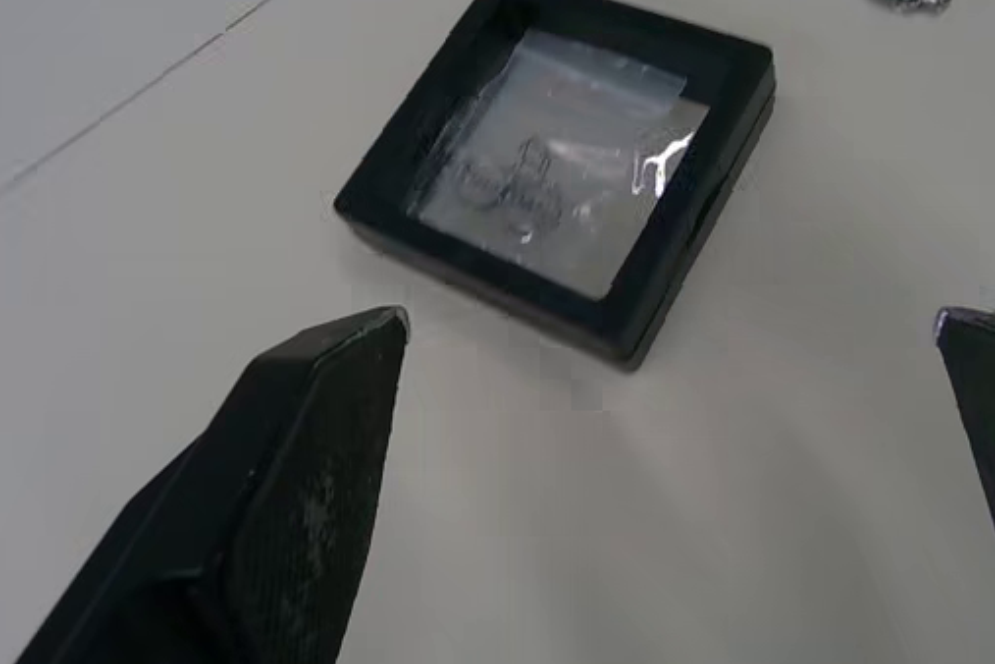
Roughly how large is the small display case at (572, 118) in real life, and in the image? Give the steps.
True size ≈ 7.0 cm
Edges: (481, 296), (630, 6)
Size in the image = √((630 − 481)² + (296 − 6)²) = 326 px
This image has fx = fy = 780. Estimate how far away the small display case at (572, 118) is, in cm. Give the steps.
Distance = focal length × true size ÷ size in the image = 780 × 7.0 ÷ 326 = 16.7 cm
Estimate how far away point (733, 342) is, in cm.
15.0
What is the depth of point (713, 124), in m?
0.153
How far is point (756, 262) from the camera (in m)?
0.156
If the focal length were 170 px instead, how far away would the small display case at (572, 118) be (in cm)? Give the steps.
Distance = focal length × true size ÷ size in the image = 170 × 7.0 ÷ 326 = 3.7 cm
